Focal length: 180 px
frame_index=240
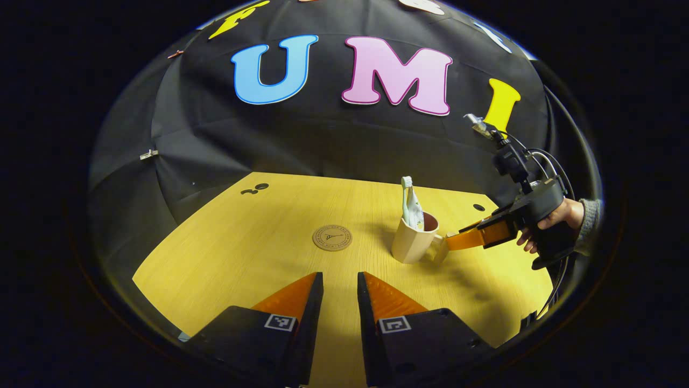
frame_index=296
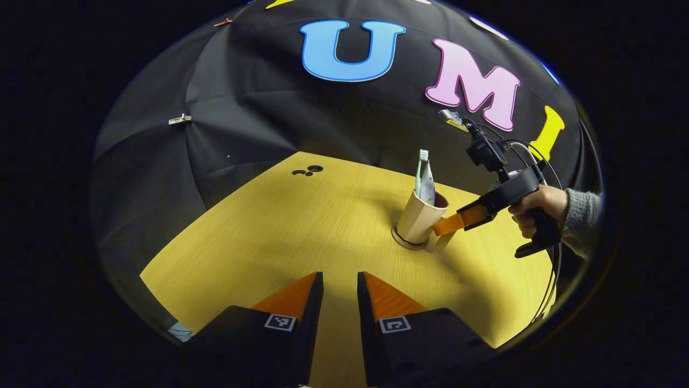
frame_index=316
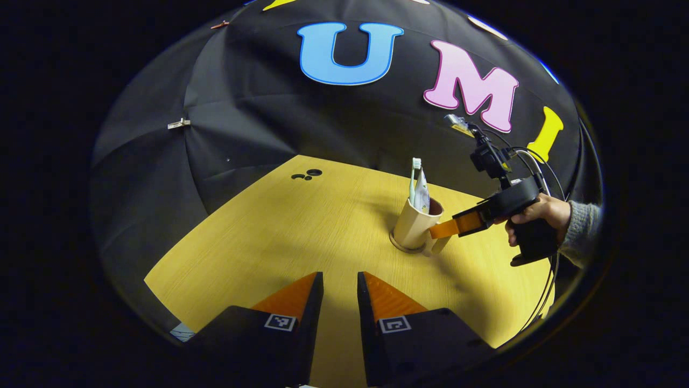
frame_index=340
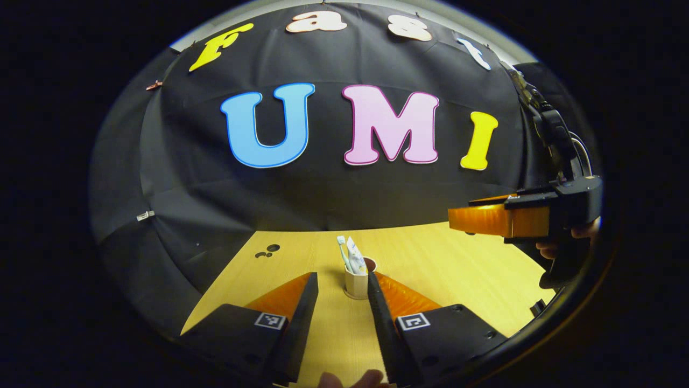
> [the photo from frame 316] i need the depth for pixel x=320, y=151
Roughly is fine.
Around 65cm.
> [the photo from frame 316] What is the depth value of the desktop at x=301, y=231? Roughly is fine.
The depth is 34cm.
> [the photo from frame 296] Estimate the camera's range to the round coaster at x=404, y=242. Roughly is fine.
The camera is 32cm from the round coaster at x=404, y=242.
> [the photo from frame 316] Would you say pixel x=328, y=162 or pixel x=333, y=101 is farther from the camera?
The farther one is pixel x=328, y=162.
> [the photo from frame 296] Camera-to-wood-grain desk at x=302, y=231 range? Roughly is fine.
It's about 32cm away.
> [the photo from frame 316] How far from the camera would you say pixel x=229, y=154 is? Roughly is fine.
It's 56cm away.
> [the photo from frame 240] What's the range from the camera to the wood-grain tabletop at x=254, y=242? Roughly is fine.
The wood-grain tabletop at x=254, y=242 sits about 34cm away.
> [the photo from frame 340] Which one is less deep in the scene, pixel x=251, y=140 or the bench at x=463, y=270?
The bench at x=463, y=270 is nearer.
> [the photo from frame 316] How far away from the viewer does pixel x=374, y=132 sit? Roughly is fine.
Close to 54cm.
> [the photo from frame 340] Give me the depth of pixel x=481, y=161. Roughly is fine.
Its depth is about 57cm.
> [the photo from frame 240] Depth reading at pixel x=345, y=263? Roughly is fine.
About 31cm from the camera.
